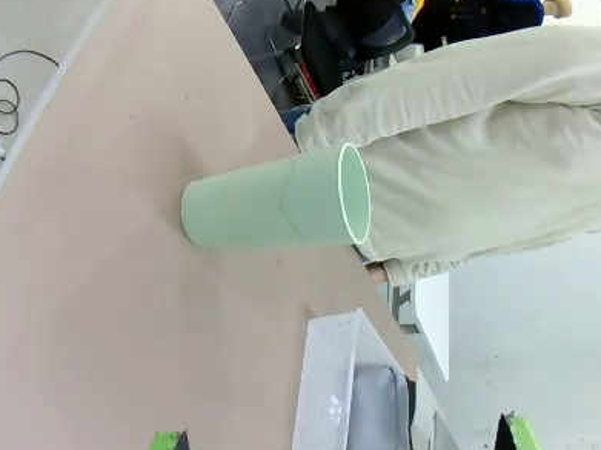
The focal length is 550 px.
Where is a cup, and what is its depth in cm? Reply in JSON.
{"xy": [272, 206], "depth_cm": 45.6}
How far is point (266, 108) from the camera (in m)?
0.682
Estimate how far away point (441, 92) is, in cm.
76.3
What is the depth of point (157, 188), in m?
0.468
